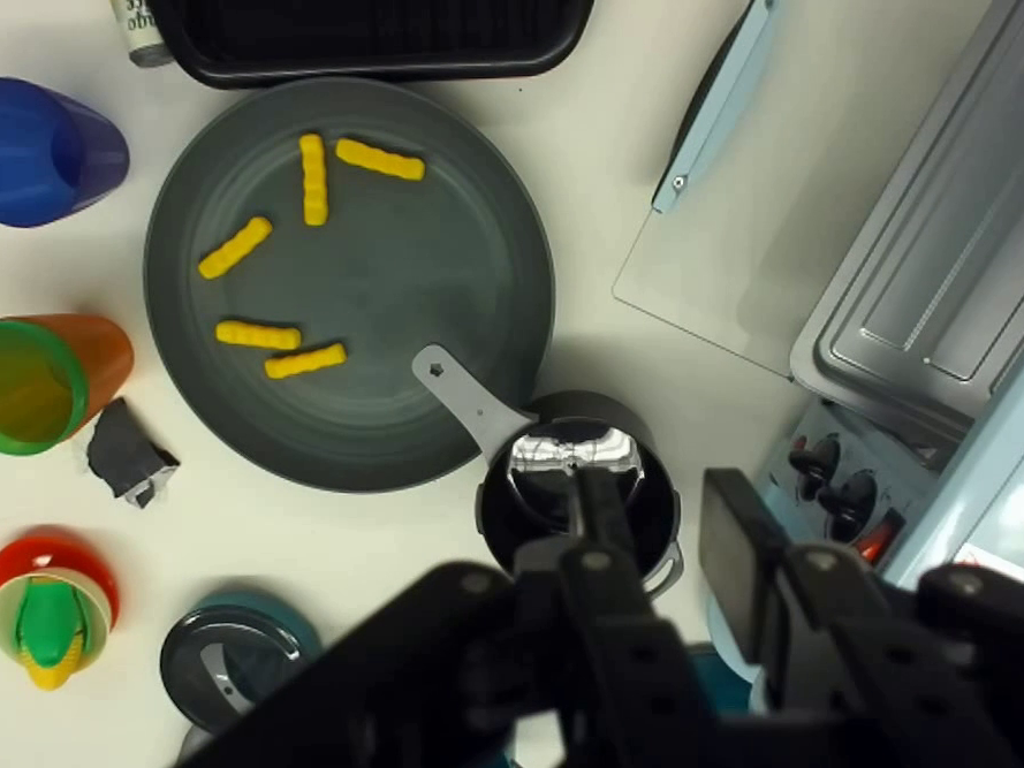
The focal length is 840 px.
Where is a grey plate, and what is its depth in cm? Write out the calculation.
Position in the image: (421, 272)
Endpoints: (209, 427), (485, 140)
Size in the image = √((485 - 209)² + (427 - 140)²) = 398 px
True size ≈ 25.1 cm
Depth = focal length · true size / size in the image = 840 · 25.1 / 398 = 53.0 cm
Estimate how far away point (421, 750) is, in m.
0.108
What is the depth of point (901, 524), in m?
0.365
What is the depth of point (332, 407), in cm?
56.5
